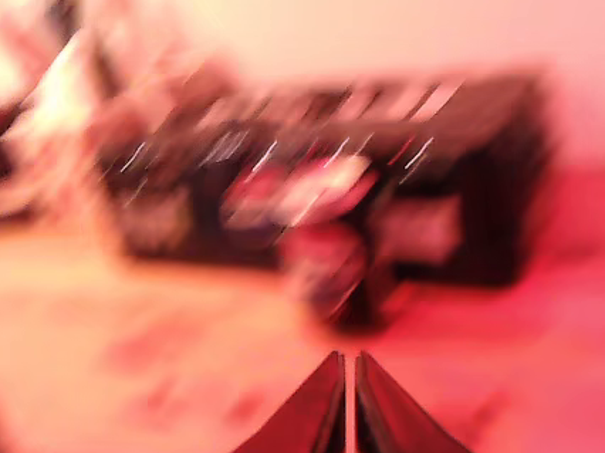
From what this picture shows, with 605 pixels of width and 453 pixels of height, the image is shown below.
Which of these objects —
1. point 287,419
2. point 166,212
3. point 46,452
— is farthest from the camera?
point 166,212

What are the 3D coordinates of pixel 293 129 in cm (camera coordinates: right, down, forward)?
(-0.8, -8.2, 54.7)

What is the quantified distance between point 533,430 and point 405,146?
211mm

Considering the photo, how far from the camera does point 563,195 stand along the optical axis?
605mm

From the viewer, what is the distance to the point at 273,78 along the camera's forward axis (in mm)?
801

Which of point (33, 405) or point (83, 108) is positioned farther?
point (83, 108)

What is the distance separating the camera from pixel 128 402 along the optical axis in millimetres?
434

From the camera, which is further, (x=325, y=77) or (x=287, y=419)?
(x=325, y=77)

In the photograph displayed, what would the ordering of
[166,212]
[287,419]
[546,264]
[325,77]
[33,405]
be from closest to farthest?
[287,419], [33,405], [546,264], [166,212], [325,77]

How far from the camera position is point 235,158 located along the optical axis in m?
0.528

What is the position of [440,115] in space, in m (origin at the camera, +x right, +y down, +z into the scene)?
(0.110, -0.088, 0.508)

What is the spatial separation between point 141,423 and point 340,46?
48.8 cm

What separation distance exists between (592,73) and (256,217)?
365 mm

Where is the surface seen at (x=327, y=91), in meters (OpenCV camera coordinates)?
(0.026, -0.141, 0.675)

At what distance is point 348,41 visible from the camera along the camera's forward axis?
732 mm

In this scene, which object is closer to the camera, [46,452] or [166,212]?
[46,452]

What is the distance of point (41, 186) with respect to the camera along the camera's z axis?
79.7 cm

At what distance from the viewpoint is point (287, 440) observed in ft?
0.304

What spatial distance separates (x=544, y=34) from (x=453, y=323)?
1.127ft

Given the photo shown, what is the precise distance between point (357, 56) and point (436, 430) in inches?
26.72

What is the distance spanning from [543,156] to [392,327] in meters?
0.206

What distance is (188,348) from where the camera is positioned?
0.482m

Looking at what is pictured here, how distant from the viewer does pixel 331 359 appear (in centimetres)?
12.5
